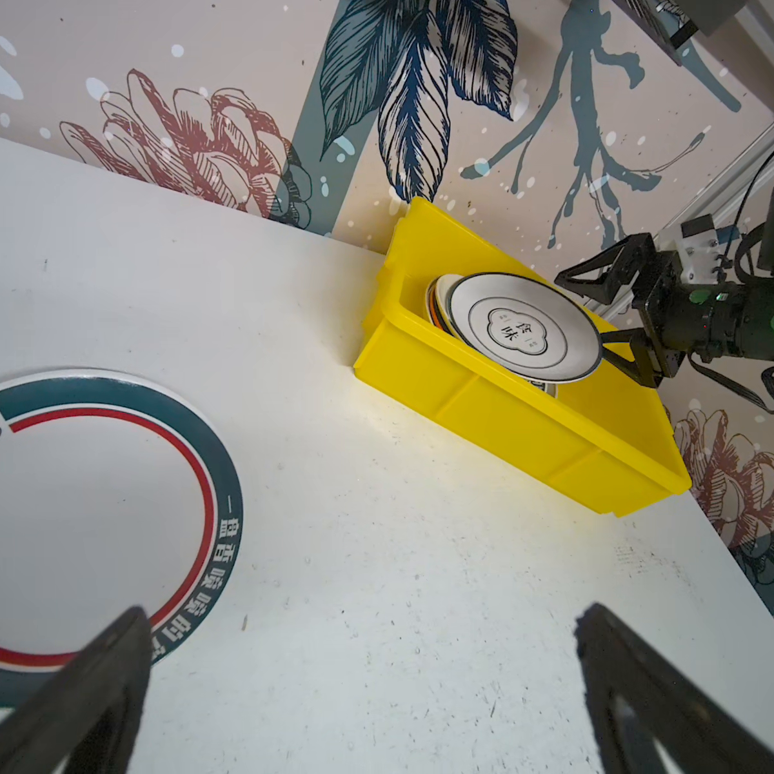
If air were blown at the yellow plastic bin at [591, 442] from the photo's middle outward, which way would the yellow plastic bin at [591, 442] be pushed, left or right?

right

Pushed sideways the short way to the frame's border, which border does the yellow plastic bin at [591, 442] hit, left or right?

right

